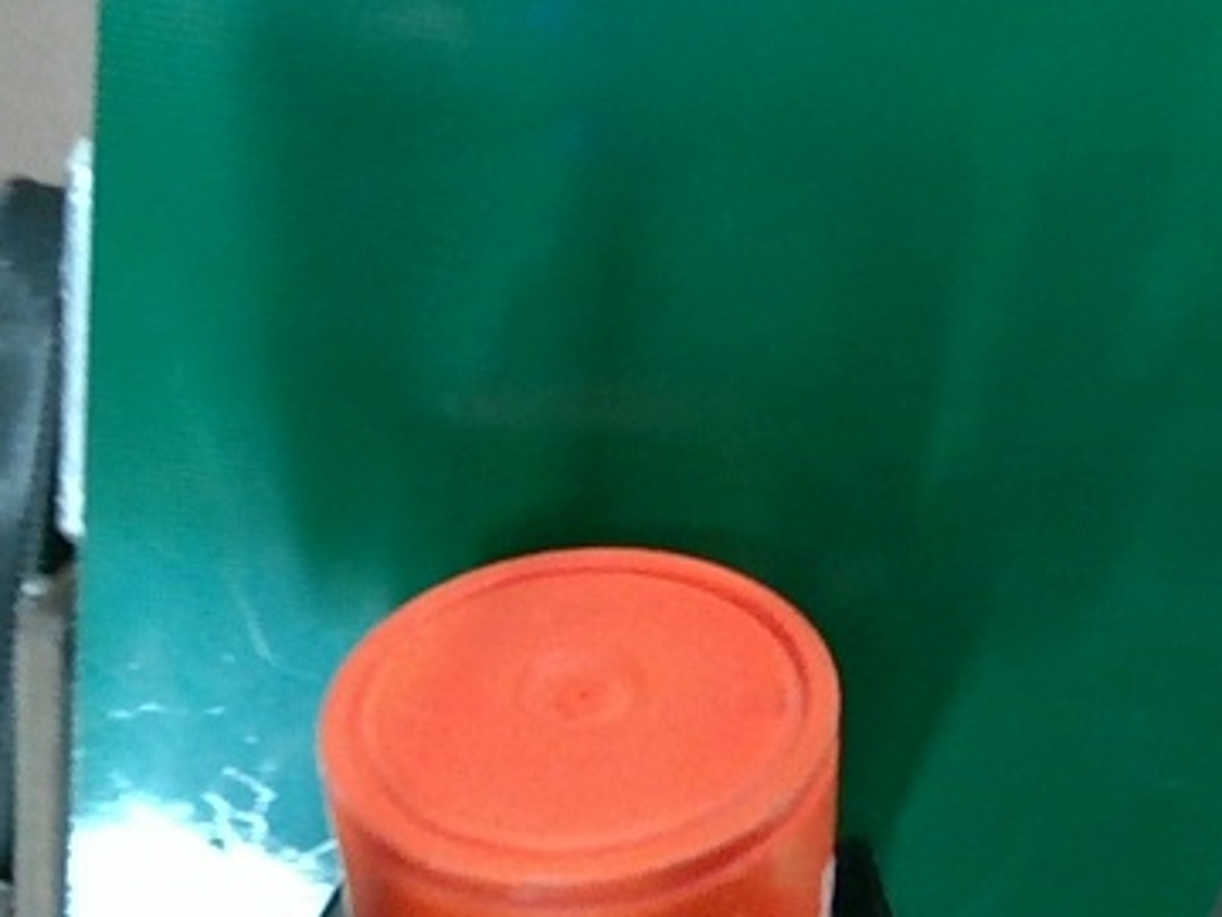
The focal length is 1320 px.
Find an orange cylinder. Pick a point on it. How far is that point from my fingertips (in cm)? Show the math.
Where the fingertips would meet: pixel (617, 909), depth ≈ 16.4 cm
Orange cylinder: pixel (578, 752), depth ≈ 11.1 cm
Ahead = object depth − fingertip depth = 11.1 − 16.4 = -5.3 cm
Right of the fingertips ≈ 0.0 cm
Down from the fingertips ≈ -3.4 cm
Total distance = √(ahead² + right² + down²) = √((-5.3)² + 0.0² + (-3.4)²) = 6.3 cm
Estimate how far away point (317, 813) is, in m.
0.166
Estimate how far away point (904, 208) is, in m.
0.141
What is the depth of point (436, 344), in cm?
14.6
